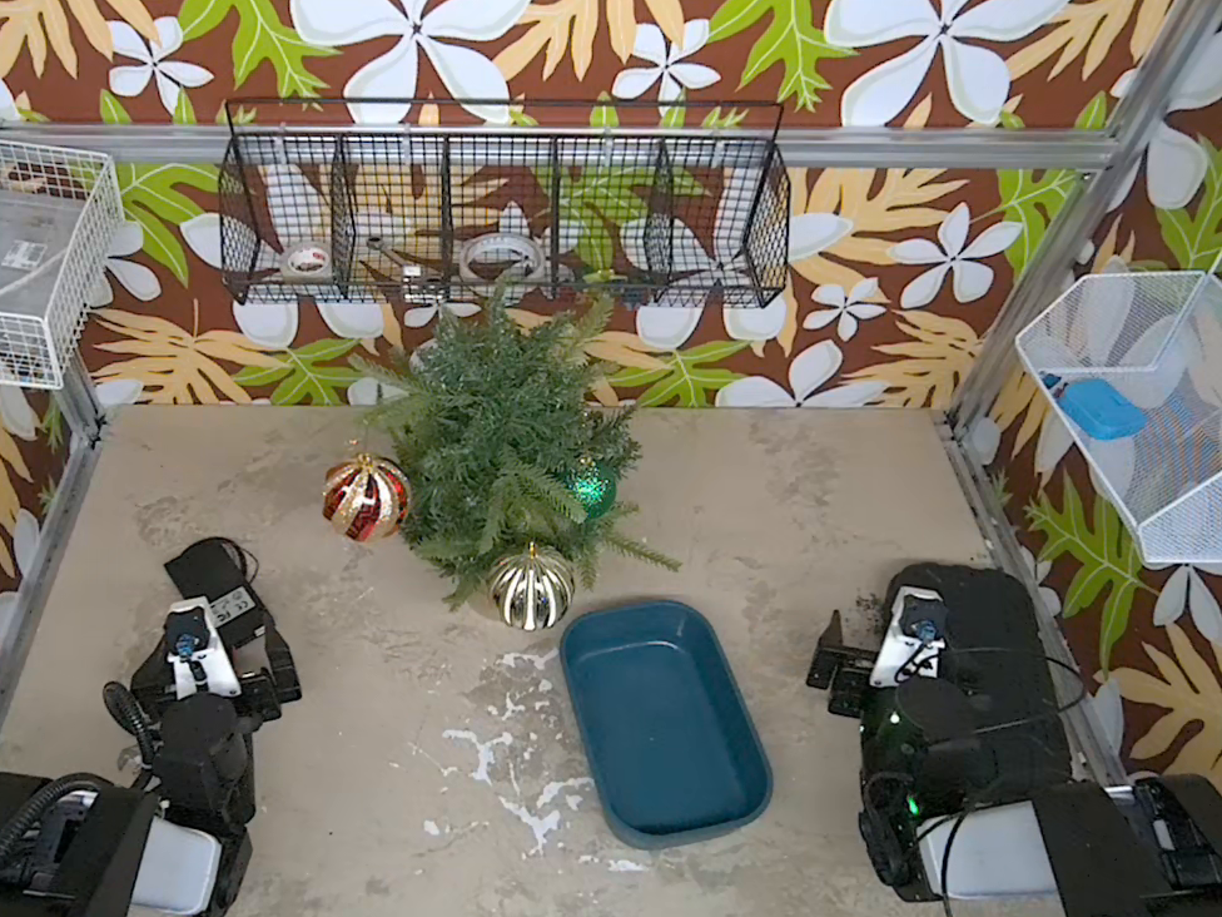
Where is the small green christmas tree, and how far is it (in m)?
(512, 449), 0.831 m
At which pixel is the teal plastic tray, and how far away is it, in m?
(669, 734), 0.947 m
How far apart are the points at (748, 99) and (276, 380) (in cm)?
67.2
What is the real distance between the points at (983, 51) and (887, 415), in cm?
48.7
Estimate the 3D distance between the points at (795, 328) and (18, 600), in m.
1.021
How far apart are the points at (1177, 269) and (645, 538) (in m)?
0.593
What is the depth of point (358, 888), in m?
0.849
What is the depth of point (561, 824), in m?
0.887
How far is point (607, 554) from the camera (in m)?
0.867
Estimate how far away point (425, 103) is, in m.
0.936
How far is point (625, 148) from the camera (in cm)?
94.3
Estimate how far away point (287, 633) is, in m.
1.026
